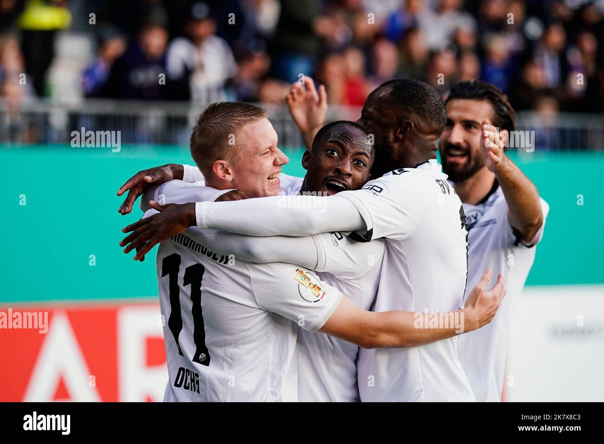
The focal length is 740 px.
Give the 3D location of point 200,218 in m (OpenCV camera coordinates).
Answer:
(-0.39, -0.02, 2.86)

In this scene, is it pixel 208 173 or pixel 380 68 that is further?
pixel 380 68

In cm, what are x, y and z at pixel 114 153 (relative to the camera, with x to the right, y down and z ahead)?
(-168, -61, 661)

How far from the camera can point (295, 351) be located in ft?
10.5

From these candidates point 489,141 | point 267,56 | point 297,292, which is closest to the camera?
point 297,292

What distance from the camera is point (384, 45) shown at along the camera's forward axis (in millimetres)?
9867

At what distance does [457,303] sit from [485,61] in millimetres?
8002

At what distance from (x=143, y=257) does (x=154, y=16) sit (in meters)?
6.32

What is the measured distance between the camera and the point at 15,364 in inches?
235

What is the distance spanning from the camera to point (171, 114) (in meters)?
7.43

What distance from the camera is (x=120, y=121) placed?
7285 mm

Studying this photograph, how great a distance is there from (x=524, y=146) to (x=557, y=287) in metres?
1.60

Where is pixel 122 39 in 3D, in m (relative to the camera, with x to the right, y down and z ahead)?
(-2.09, -2.13, 8.59)

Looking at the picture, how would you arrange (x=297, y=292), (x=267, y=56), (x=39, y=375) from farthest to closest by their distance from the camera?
(x=267, y=56)
(x=39, y=375)
(x=297, y=292)

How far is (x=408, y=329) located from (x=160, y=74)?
590 cm

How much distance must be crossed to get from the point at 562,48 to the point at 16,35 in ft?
24.6

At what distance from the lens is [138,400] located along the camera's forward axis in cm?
618

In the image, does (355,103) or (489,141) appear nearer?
(489,141)

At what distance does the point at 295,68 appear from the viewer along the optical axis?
9.14 metres

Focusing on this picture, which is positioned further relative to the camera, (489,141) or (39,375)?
(39,375)

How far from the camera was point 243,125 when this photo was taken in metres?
3.16
